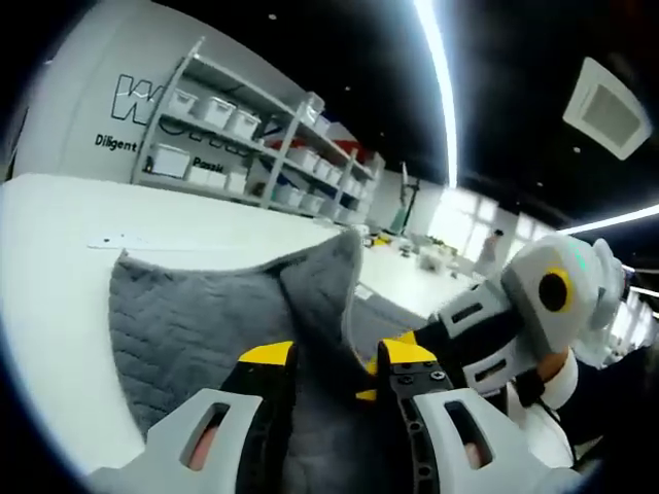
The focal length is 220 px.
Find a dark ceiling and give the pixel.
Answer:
(515, 62)

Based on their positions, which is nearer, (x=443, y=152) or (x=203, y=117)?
(x=203, y=117)

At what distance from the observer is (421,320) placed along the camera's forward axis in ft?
1.031

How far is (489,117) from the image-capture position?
216.9cm

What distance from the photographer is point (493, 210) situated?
4864 millimetres

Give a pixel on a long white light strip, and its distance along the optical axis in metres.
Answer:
(442, 82), 1.601 metres

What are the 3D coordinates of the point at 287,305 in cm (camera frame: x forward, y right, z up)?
(21.4, -4.6, -6.1)

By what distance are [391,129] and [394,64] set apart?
1.920 metres

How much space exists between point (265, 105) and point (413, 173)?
476.9 centimetres

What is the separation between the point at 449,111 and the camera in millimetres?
2085

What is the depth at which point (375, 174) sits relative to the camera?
5.140 metres

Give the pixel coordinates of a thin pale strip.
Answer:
[129,243]

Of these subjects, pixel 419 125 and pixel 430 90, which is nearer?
pixel 430 90

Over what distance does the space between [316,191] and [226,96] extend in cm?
247.7

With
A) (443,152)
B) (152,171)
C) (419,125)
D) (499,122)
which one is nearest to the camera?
(152,171)

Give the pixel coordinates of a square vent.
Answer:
[608, 103]

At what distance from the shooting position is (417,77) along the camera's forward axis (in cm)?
204.6

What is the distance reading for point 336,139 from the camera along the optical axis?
4070 mm

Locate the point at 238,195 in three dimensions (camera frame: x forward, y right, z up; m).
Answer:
(2.225, -1.048, 0.559)

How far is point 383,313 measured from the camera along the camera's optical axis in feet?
0.992

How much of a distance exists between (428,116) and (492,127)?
3.561 ft

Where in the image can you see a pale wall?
[82, 82]
